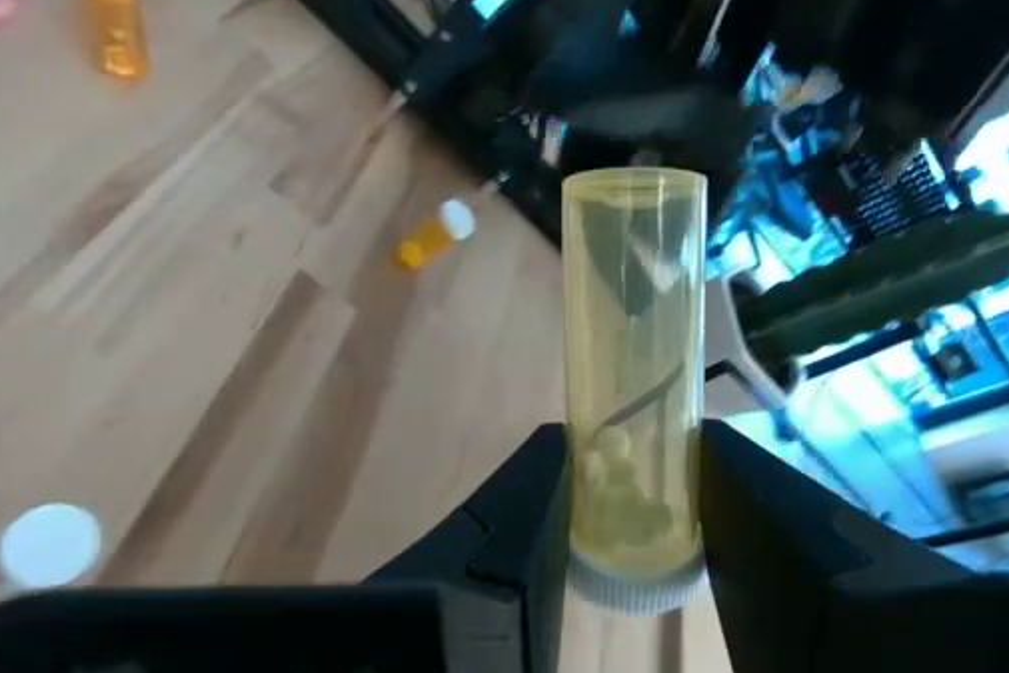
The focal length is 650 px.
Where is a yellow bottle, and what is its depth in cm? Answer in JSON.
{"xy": [634, 358], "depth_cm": 10.2}
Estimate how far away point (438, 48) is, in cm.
54.4
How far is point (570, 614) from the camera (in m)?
0.46
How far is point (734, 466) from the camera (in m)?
0.09
